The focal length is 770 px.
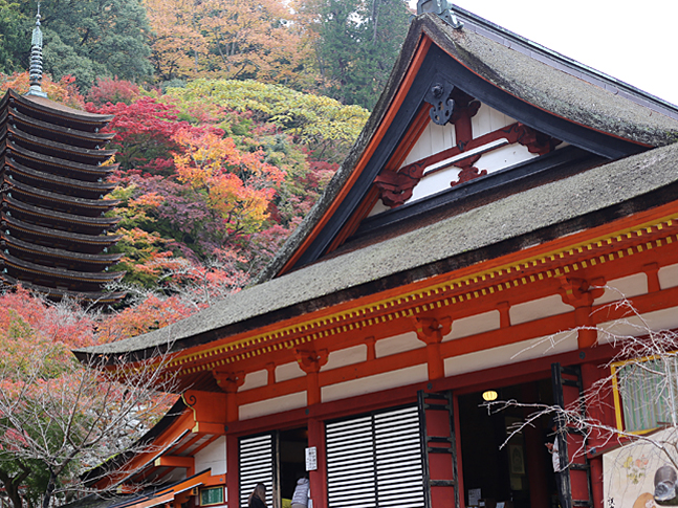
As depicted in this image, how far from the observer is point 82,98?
3381 cm

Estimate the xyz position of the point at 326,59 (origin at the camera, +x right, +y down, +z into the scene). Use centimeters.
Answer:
(-70, -1078, 4234)

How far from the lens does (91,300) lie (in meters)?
25.5

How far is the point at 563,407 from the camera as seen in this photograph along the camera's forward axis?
7003mm

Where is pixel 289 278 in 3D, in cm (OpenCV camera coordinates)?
(-71, 35, 1098)

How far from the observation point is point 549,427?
12017mm

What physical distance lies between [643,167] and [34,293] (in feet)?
63.5

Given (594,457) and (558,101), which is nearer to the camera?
(594,457)

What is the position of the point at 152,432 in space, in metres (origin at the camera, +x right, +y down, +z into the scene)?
(-2.74, 2.62, 11.18)

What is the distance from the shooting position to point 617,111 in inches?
402

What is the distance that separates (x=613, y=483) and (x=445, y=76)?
5638mm

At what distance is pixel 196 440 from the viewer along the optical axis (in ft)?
36.0

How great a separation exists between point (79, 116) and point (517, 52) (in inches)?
781

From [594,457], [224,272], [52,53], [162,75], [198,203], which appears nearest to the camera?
[594,457]

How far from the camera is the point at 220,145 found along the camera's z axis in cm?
2721

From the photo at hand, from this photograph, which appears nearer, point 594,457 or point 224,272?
point 594,457

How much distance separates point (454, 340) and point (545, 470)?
15.0 ft

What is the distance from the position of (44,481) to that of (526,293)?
9555mm

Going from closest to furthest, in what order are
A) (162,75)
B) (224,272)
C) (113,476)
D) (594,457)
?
(594,457) < (113,476) < (224,272) < (162,75)

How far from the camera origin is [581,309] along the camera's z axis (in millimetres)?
7299

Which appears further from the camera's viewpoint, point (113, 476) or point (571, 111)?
point (113, 476)

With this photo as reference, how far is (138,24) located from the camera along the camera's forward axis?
42138mm

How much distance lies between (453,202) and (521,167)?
1.01 m
